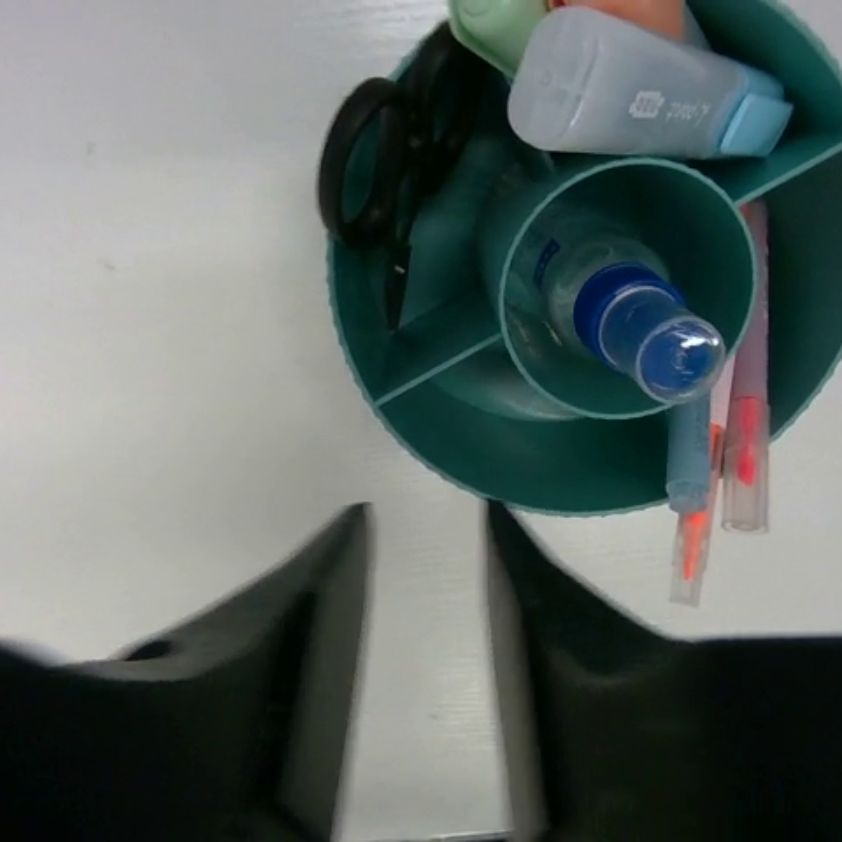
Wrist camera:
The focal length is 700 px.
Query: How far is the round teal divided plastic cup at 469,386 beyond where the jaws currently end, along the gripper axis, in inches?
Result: About 4.0 in
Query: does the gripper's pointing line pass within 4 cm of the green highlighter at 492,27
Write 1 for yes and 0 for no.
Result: 0
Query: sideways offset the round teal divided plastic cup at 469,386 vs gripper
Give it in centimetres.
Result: 1.3 cm right
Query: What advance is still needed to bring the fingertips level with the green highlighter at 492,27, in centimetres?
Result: About 7.0 cm
